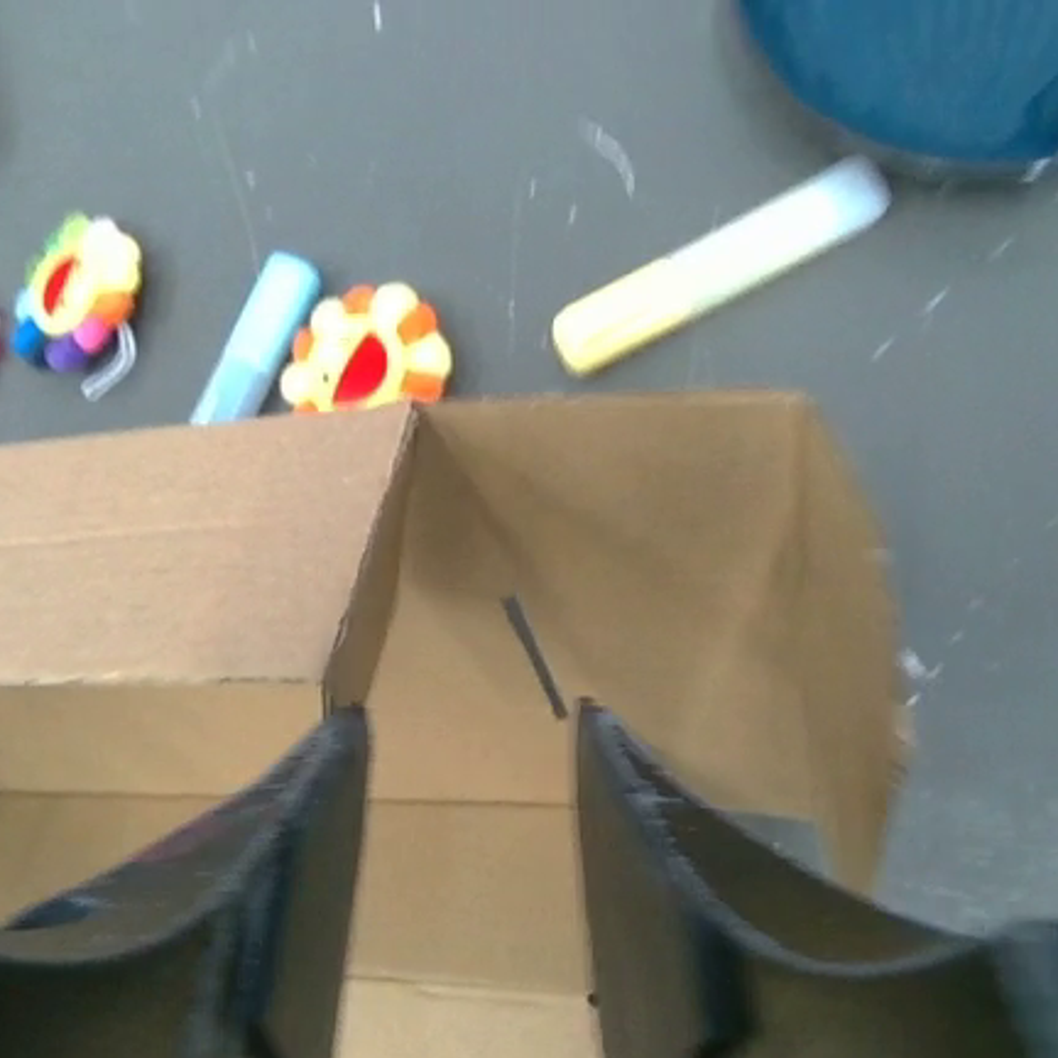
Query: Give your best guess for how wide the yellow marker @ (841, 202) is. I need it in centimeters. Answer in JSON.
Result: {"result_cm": 2.2}
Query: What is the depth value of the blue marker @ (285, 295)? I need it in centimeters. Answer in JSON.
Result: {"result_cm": 37.2}
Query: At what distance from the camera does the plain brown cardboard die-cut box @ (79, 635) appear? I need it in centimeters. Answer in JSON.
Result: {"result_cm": 15.3}
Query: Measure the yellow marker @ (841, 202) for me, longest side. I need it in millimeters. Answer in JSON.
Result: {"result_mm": 121}
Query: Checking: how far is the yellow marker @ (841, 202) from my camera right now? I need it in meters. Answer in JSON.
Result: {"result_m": 0.318}
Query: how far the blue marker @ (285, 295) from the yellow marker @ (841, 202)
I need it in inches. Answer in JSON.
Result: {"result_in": 8.1}
